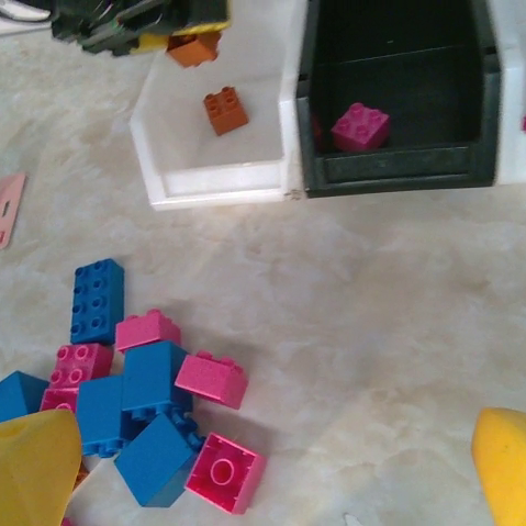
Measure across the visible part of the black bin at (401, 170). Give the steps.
Physical size: about 11.8 cm
Opposite edges: (298, 98), (499, 98)
Size in the image = 499 - 298 = 201 px
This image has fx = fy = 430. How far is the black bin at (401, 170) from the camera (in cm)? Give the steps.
Depth = focal length * physical size / size in the image = 430 * 11.8 / 201 = 25.2 cm
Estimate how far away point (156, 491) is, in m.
0.227
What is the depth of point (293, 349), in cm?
27.8
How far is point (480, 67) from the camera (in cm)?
25.4
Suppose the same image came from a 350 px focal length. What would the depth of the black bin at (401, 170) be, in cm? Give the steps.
Depth = focal length * physical size / size in the image = 350 * 11.8 / 201 = 20.5 cm
